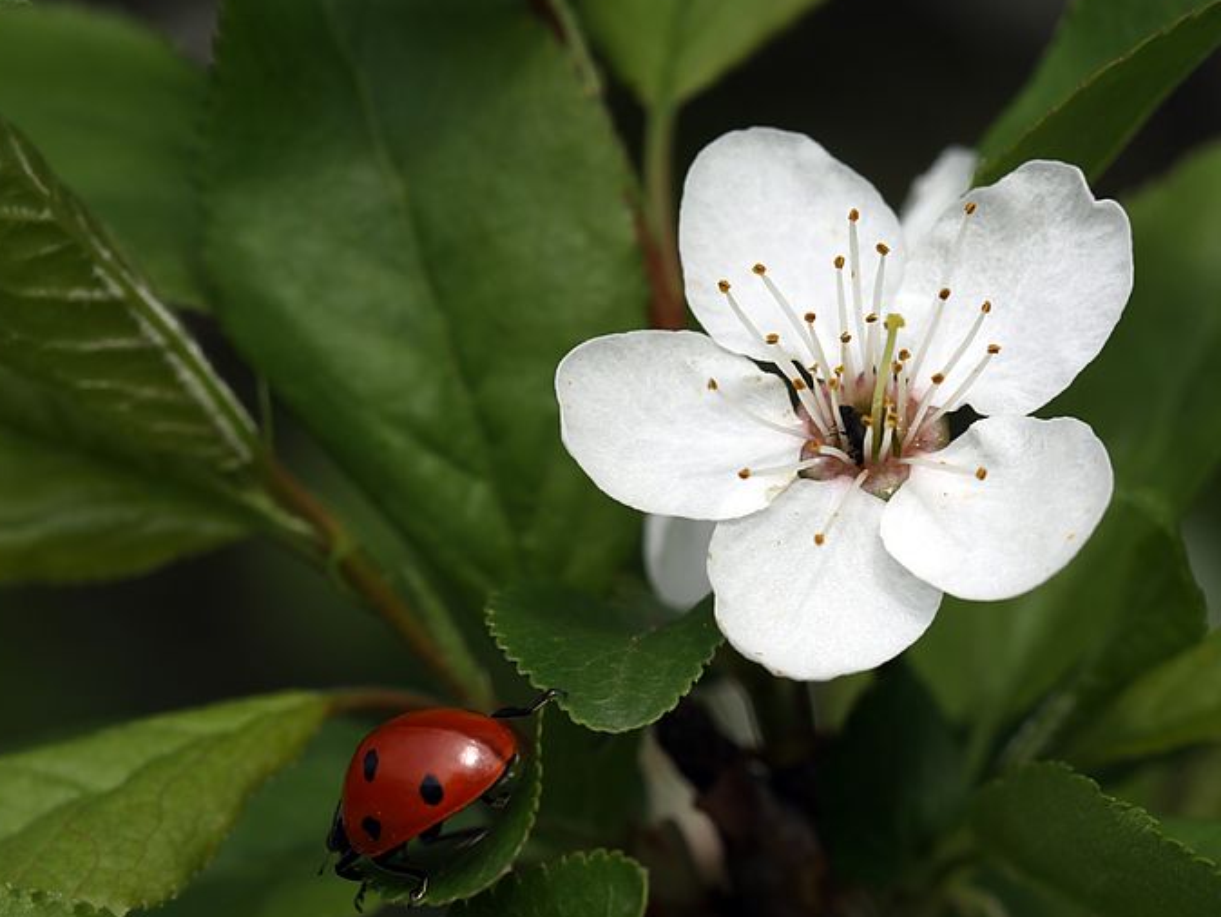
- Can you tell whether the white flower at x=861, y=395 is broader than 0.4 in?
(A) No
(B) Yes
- (B) Yes
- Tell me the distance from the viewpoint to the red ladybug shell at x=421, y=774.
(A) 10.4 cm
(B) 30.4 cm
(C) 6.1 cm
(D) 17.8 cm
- (A) 10.4 cm
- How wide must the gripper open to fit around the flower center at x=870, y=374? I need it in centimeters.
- 1.1 cm.
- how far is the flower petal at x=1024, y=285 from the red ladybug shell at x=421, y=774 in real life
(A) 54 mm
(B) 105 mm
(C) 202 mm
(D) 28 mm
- (D) 28 mm
